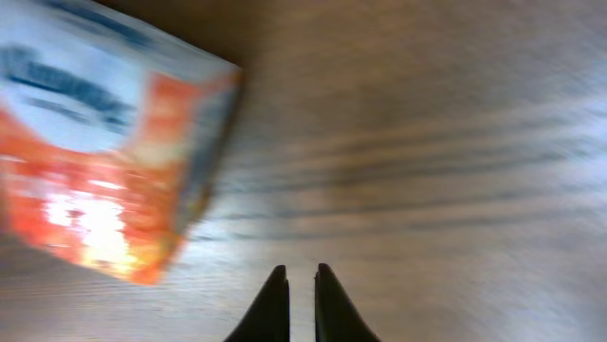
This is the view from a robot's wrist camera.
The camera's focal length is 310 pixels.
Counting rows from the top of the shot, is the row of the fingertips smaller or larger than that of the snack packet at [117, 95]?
The row number is larger for the fingertips.
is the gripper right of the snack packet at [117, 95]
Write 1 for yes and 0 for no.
1
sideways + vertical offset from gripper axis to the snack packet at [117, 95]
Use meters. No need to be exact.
The gripper should go 0.05 meters left and 0.05 meters up.
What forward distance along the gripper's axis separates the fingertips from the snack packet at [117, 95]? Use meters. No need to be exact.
The snack packet at [117, 95]: 0.01 meters.
